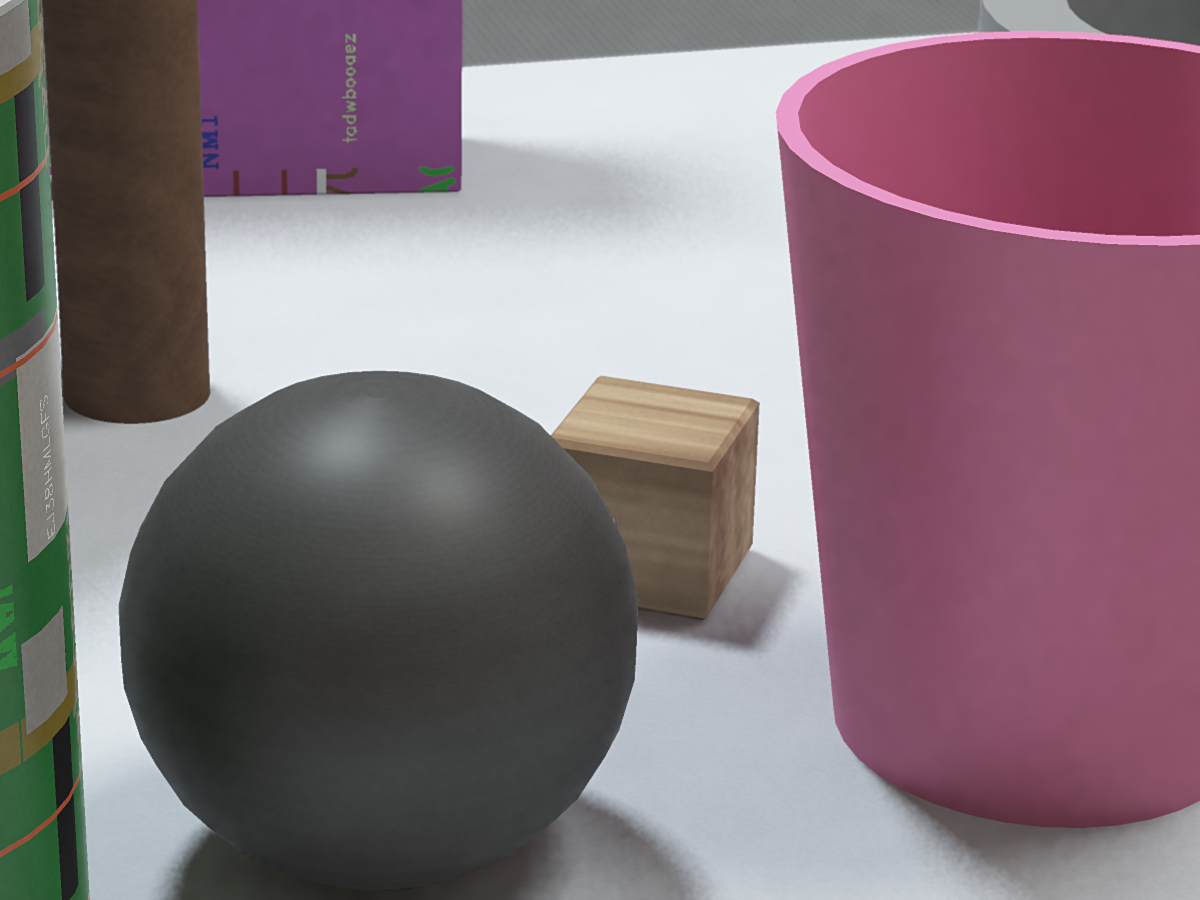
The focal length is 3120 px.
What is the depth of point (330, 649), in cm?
37.0
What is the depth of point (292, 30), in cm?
62.3
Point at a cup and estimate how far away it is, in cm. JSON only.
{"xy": [1006, 414], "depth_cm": 39.2}
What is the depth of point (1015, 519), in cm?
40.0
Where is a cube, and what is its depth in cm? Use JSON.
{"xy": [671, 483], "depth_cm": 46.8}
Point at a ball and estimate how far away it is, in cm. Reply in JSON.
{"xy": [378, 630], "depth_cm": 36.9}
